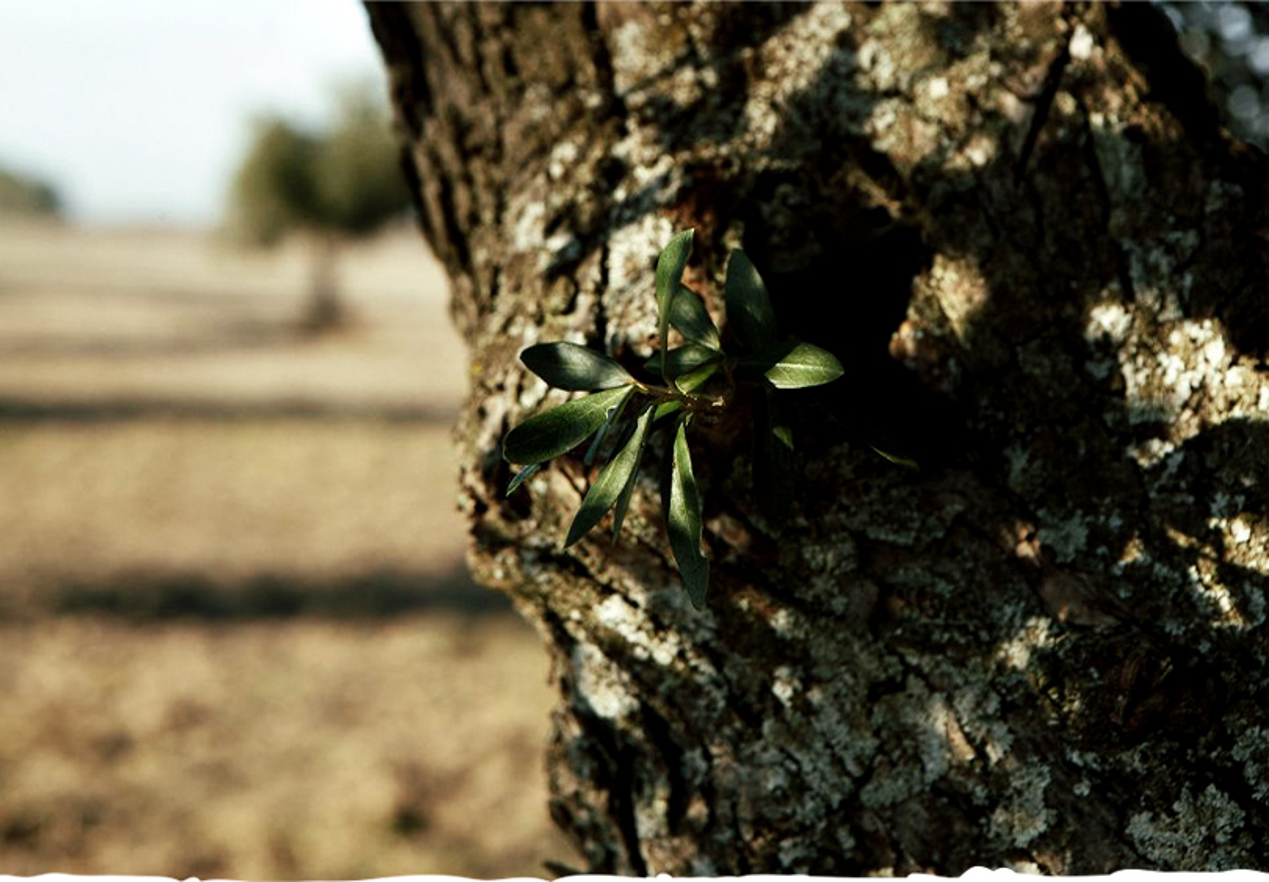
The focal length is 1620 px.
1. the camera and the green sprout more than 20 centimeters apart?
Yes.
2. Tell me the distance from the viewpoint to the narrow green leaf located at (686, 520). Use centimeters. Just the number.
47.8
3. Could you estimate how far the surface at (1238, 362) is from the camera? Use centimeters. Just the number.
49.8
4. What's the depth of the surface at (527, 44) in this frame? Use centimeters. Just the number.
54.5
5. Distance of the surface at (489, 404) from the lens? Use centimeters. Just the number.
51.9
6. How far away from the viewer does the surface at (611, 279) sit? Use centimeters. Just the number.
51.1
